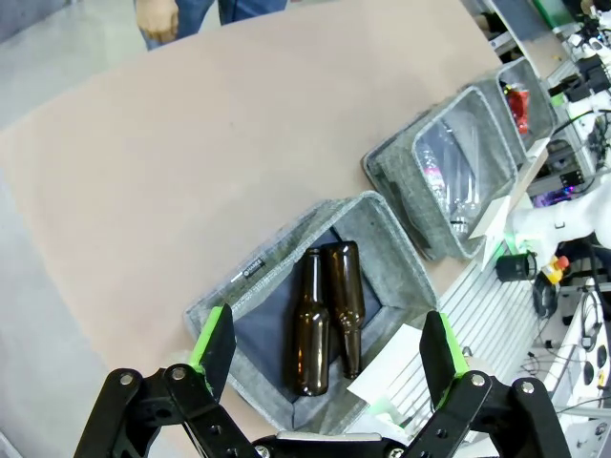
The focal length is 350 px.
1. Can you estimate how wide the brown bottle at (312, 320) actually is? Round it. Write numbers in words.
Five centimetres.
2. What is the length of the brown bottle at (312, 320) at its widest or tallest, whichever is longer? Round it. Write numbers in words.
Twenty centimetres.
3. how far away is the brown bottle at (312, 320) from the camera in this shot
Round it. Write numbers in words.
Forty-five centimetres.
